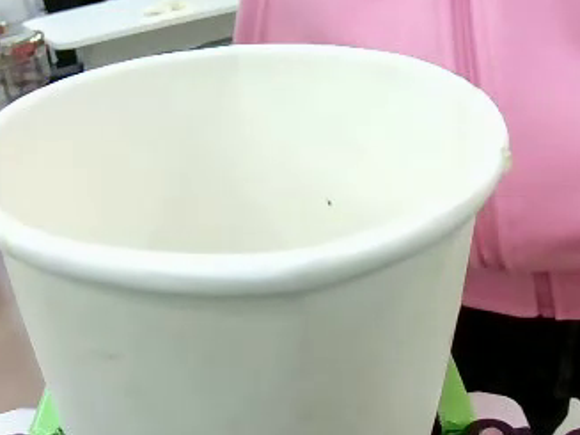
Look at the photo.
Input: what is distance of point (188, 29) to the camera
Round it.
Output: Maybe 1.5 m.
Input: Camera distance of point (488, 71)? Round it.
Output: Approximately 0.2 m.
Input: what depth is point (82, 20) at
Round it.
Output: Its depth is about 1.7 m.
Input: Which of point (554, 15) and point (130, 4) is at the front, depth-wise?
Output: Point (554, 15) is in front.
